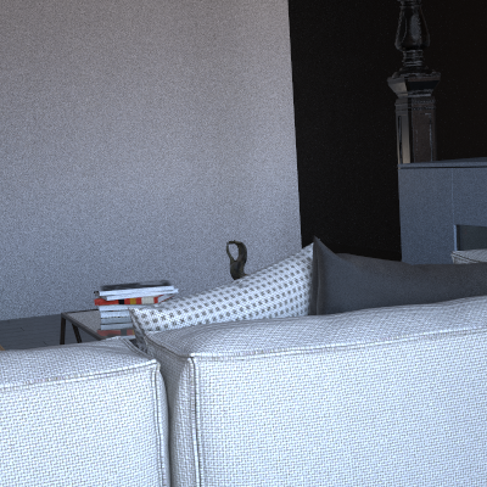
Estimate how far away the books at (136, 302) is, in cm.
391.1
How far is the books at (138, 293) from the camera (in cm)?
390.3
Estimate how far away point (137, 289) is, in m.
3.894
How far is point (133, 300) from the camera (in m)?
3.873
